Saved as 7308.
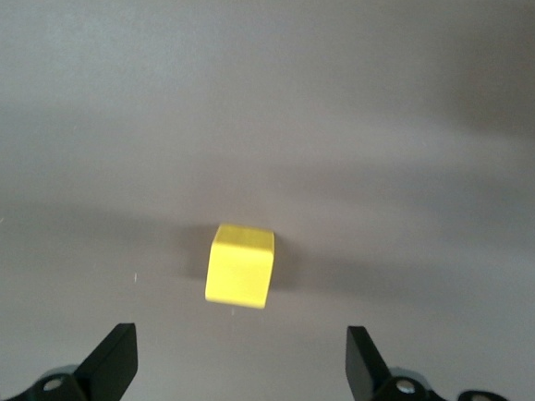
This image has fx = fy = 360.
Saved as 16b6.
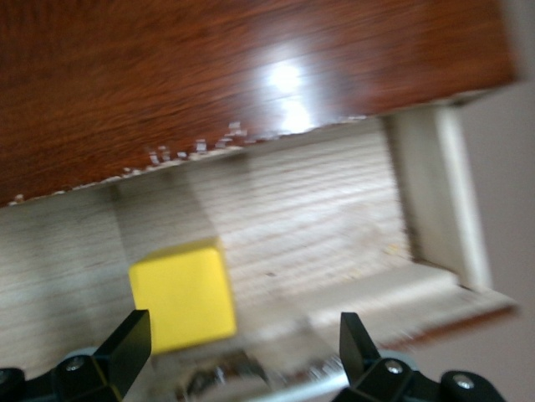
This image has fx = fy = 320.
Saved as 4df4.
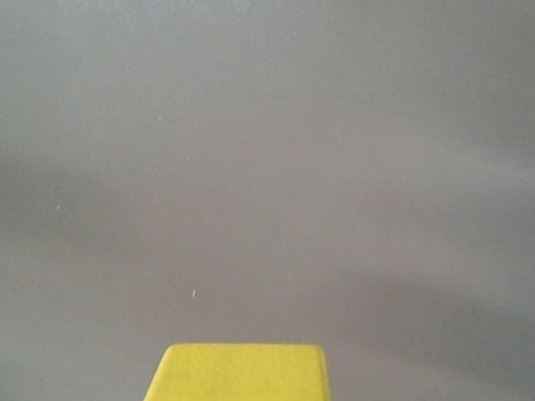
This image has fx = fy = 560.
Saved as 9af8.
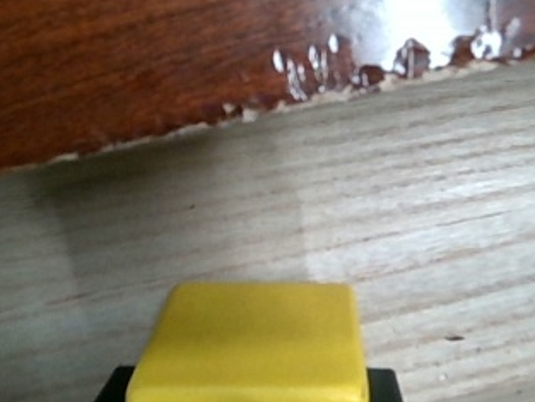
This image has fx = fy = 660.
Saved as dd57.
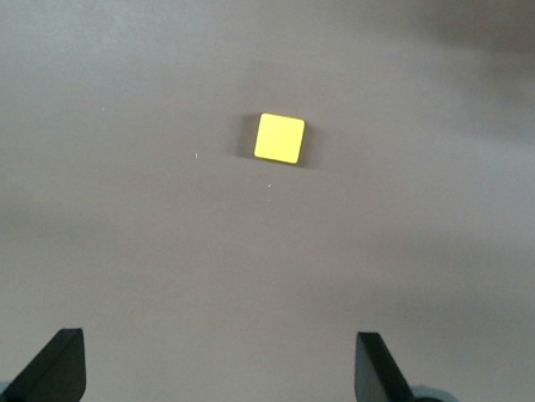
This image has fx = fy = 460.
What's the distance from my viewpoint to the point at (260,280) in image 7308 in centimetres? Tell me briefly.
Roughly 28.2 centimetres.
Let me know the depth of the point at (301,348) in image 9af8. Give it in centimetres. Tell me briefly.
14.6 centimetres.
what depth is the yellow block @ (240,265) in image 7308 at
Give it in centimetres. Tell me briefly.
Roughly 28.0 centimetres.
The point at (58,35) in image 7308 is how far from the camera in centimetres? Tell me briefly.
Roughly 28.3 centimetres.
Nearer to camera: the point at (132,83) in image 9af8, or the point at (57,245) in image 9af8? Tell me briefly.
That would be the point at (132,83) in image 9af8.
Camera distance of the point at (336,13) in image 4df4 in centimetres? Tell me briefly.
The depth is 40.5 centimetres.
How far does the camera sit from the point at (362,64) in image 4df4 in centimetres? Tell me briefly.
Maybe 41.0 centimetres.
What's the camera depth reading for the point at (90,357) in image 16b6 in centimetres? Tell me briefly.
11.3 centimetres or so.
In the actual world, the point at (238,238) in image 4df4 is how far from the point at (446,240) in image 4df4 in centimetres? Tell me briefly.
16.2 centimetres
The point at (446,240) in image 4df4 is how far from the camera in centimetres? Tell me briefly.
About 43.0 centimetres.
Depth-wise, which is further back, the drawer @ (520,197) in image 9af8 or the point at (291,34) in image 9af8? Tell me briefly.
The drawer @ (520,197) in image 9af8 is the farther one.
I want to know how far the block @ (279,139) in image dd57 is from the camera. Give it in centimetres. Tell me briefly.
Its depth is about 52.0 centimetres.
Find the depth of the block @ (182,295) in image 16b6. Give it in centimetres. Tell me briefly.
Around 16.2 centimetres.
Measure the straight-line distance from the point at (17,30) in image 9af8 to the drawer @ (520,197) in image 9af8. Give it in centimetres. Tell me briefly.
About 15.5 centimetres, straight-line.
